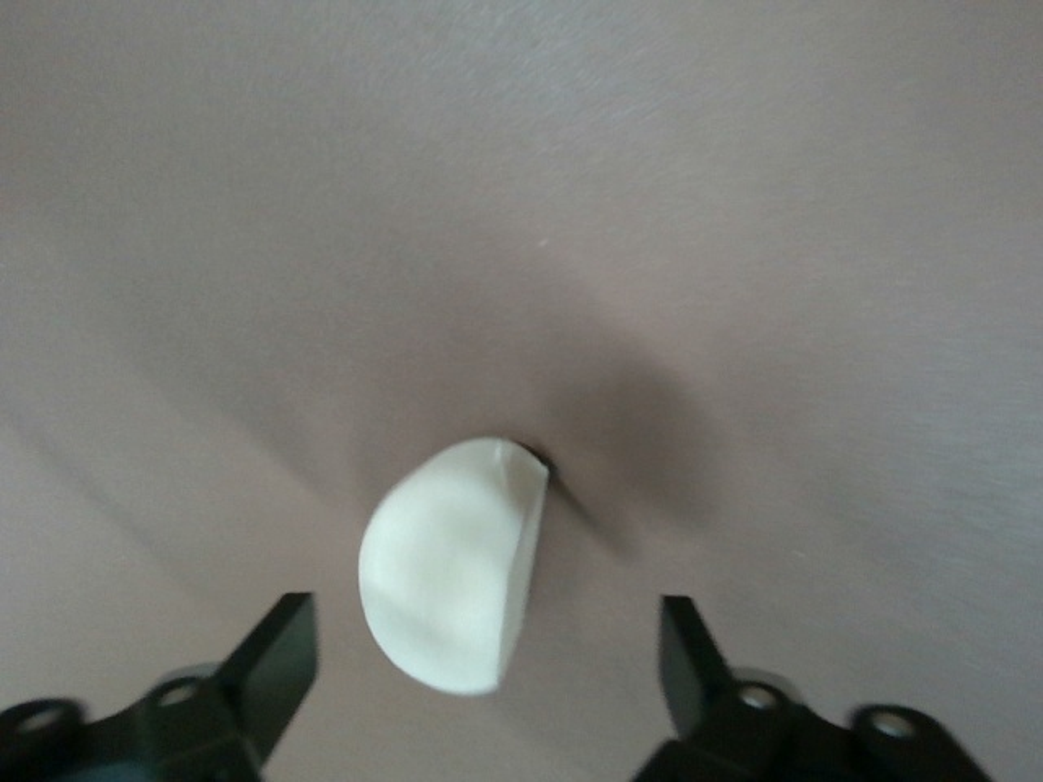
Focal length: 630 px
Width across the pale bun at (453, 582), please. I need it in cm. 4.7 cm
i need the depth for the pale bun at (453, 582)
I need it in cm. 15.9 cm
